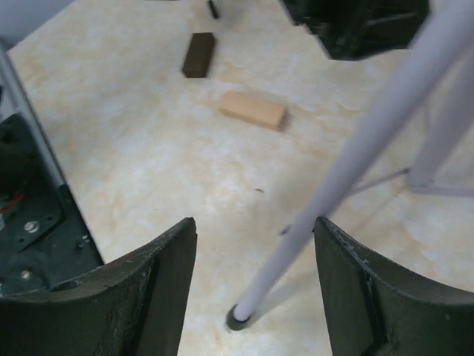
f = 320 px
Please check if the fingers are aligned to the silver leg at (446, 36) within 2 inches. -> No.
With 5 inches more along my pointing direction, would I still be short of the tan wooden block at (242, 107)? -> Yes.
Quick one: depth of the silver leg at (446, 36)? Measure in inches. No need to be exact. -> 4
